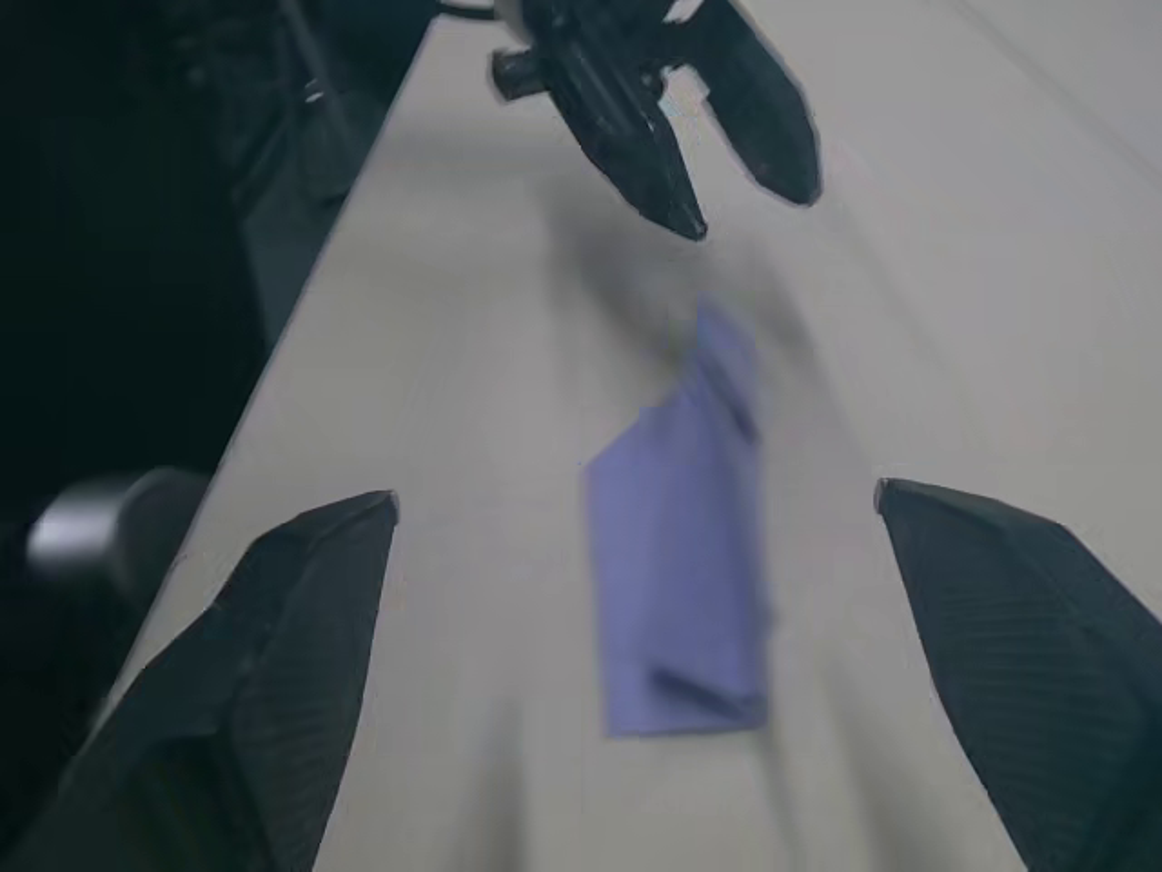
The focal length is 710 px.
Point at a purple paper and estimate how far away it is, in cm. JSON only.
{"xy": [683, 618], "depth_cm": 17.5}
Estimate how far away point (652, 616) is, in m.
0.176
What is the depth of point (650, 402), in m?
0.226
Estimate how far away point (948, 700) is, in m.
0.084
